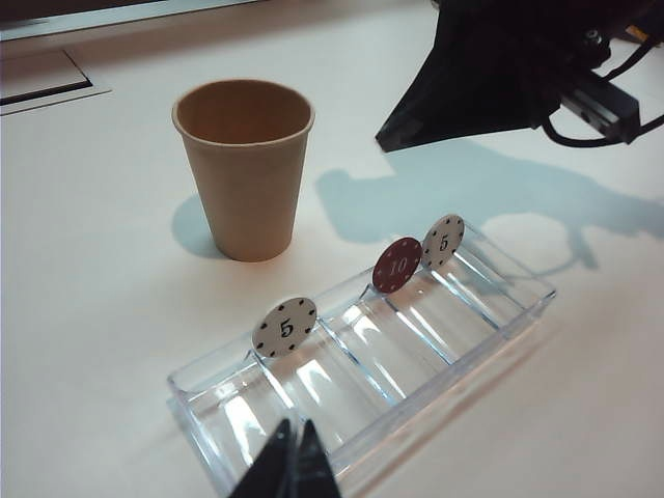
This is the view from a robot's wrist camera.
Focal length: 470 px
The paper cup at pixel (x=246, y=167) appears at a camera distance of 24.6cm.
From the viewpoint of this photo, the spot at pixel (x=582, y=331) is 28.7cm away.
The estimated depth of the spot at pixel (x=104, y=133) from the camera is 38.6cm.
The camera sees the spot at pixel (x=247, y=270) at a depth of 29.5cm.
